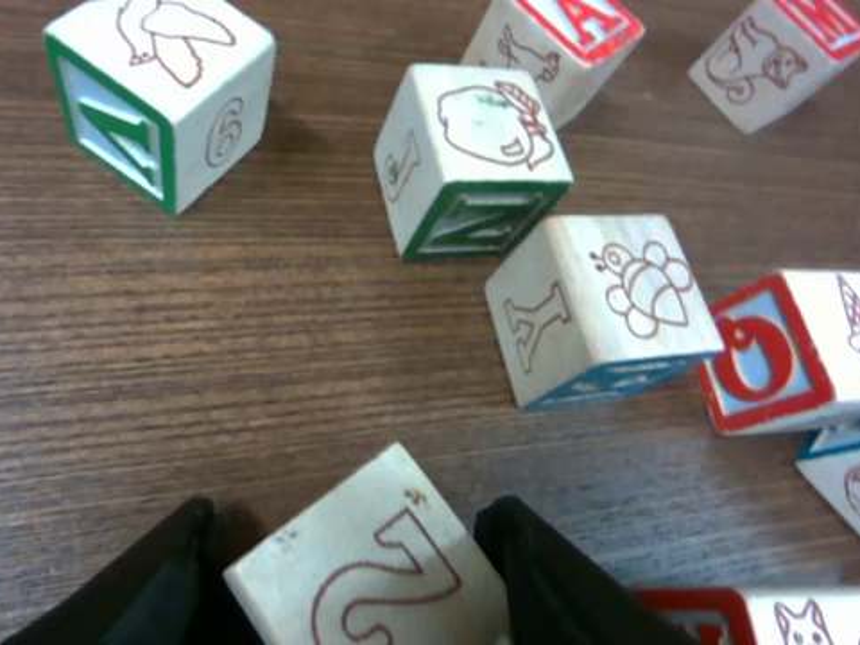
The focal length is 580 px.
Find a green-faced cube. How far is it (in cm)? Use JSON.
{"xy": [473, 172], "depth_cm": 11.3}
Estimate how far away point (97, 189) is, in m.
0.13
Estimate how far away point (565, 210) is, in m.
0.16
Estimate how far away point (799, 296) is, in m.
0.12
